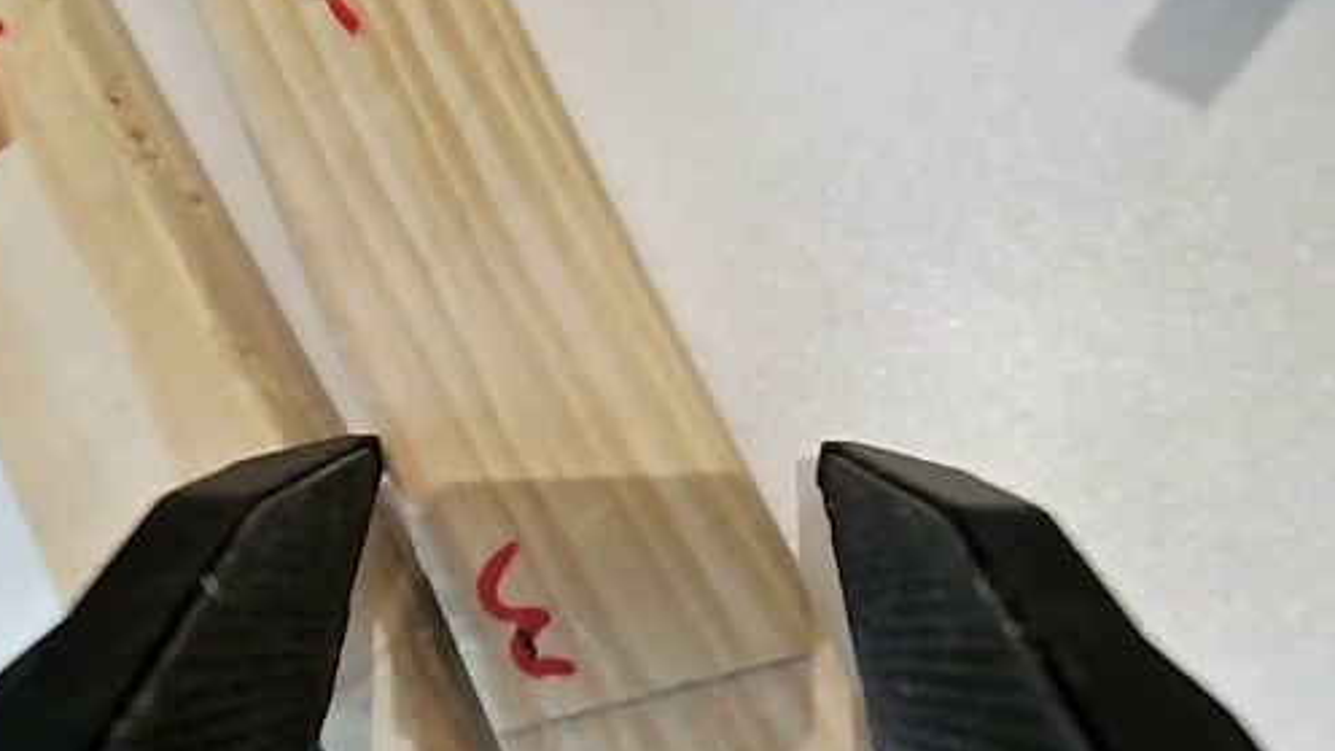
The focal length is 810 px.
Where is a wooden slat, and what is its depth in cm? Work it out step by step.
Pixel: (585, 510)
Opposite edges: (355, 418), (644, 280)
Size in the image = √((644 − 355)² + (418 − 280)²) = 320 px
Physical size ≈ 4.0 cm
Depth = focal length × physical size / size in the image = 810 × 4.0 / 320 = 10.1 cm
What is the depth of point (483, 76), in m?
0.103
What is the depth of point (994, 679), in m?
0.062
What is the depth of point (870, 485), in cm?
8.6
